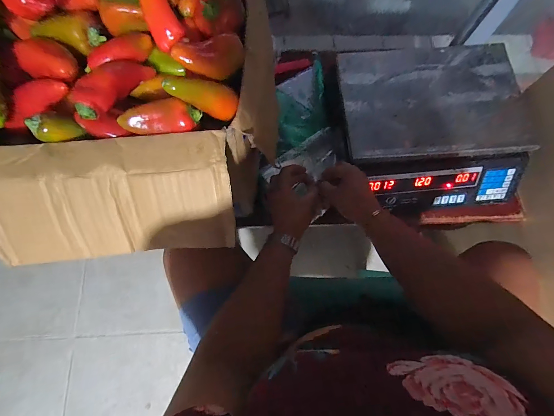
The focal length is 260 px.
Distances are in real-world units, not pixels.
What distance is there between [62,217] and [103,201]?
4.6 cm

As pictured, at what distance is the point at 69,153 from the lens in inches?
9.87

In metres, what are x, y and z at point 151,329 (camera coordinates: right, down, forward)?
(-0.436, 0.420, 0.917)

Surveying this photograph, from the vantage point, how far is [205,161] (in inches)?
10.02

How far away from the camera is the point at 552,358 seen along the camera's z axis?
0.806 feet

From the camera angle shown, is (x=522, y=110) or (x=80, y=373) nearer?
(x=522, y=110)

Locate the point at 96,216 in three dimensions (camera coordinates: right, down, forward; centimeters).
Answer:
(-18.0, 0.8, 26.4)

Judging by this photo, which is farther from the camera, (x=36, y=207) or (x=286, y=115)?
(x=286, y=115)

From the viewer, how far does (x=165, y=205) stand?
0.265 meters

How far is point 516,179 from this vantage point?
0.518 meters

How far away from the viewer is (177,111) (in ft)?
0.842

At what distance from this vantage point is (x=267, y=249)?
41.2 centimetres

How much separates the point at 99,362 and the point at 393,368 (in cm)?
101.1

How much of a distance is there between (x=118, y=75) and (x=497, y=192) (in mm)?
657

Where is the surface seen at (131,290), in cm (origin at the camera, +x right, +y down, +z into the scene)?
(-51.2, 29.0, 93.5)

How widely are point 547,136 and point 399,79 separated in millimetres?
314

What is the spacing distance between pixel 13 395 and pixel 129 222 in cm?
102.8

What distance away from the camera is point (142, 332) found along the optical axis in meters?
0.910

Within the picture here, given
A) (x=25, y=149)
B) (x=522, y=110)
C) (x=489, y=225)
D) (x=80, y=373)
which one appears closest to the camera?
(x=25, y=149)

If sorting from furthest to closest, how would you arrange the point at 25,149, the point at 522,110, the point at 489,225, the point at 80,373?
the point at 80,373 > the point at 489,225 > the point at 522,110 > the point at 25,149

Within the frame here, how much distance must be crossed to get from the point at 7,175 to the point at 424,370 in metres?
0.396

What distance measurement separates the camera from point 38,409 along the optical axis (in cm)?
81.2

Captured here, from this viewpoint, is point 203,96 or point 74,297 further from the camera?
point 74,297
